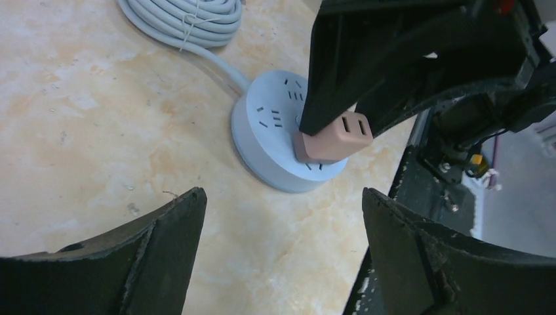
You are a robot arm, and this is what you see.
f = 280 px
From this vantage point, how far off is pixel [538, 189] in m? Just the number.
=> 0.488
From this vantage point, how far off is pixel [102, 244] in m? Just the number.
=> 0.075
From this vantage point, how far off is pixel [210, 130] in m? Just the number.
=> 0.234
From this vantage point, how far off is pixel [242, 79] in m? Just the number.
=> 0.261
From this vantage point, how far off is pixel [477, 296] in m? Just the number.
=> 0.061
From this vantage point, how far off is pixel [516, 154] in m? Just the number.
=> 0.515
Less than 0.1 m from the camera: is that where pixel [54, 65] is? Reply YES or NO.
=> NO
